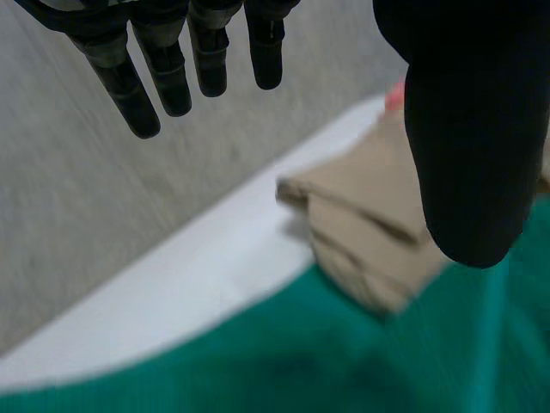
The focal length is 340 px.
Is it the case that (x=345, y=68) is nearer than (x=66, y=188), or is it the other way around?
(x=66, y=188)

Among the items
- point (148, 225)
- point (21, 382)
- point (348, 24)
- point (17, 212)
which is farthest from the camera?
point (348, 24)

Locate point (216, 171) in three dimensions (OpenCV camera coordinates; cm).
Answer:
(-12.6, -8.1, 72.6)

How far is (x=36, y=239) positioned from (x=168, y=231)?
0.719 feet

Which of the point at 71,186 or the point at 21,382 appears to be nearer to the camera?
the point at 21,382

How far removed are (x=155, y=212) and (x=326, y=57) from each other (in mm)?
589

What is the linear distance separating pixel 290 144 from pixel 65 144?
47.9 cm

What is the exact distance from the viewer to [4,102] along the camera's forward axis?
0.515 m

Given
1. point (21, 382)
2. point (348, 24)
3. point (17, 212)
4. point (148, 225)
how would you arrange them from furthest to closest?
point (348, 24)
point (148, 225)
point (17, 212)
point (21, 382)

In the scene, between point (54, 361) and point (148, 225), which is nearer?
point (54, 361)

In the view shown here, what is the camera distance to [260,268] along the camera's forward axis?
0.400m

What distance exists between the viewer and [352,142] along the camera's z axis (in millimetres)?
659

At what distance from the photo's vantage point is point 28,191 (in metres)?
0.539

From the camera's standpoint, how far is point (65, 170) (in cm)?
56.7

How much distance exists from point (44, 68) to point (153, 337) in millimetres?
471

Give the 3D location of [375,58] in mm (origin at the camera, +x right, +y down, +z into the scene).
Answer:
(292, -445, 986)

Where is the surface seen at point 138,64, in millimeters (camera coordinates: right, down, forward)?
(-253, -268, 618)

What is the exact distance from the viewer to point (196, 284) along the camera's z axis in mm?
439

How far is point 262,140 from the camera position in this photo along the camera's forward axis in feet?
2.578

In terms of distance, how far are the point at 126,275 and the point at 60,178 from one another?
19.8 centimetres

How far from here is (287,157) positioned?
79.6 cm

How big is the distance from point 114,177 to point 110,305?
0.751 feet

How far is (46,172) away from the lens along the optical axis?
1.810 feet
